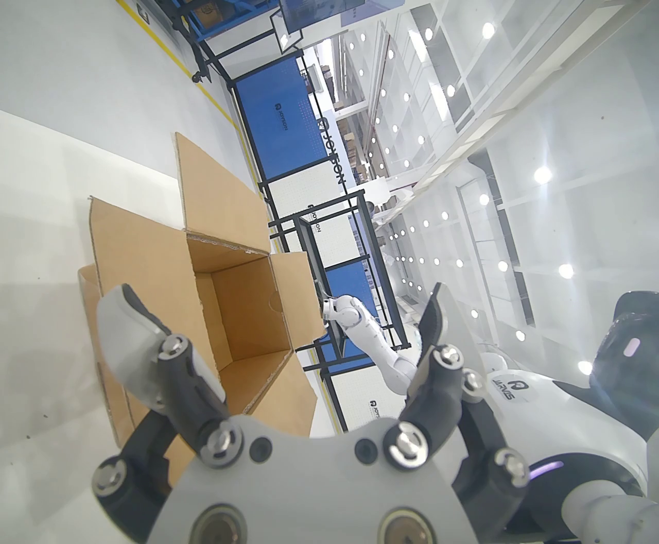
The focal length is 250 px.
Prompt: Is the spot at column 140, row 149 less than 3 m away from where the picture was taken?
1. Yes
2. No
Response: 1.

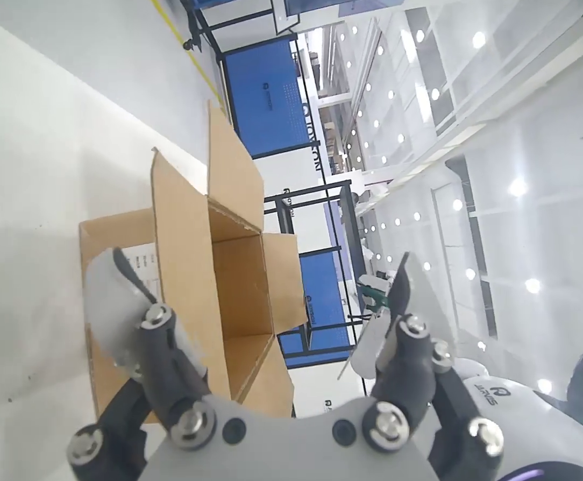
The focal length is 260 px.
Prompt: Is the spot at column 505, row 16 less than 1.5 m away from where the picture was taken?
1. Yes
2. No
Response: 2.

